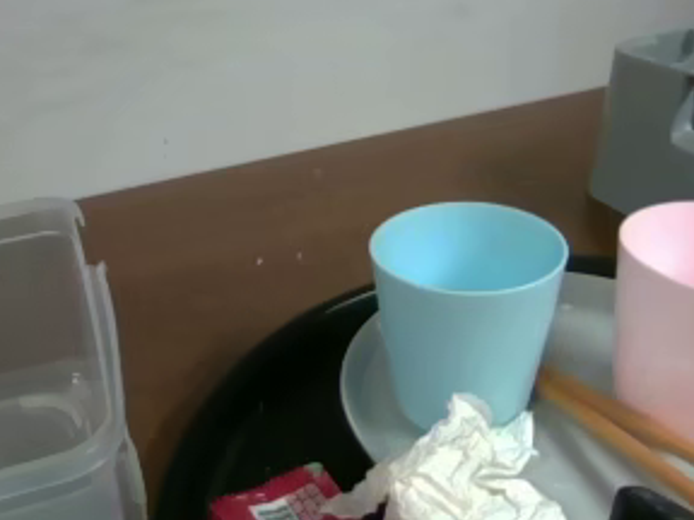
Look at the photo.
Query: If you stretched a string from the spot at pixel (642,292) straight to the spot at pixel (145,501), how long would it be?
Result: about 21.7 cm
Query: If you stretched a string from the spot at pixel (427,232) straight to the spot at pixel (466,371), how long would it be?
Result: about 7.1 cm
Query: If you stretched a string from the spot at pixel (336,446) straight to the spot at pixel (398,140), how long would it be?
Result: about 38.3 cm
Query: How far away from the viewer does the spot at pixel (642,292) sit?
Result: about 32.6 cm
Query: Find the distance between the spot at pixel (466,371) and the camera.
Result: about 32.7 cm
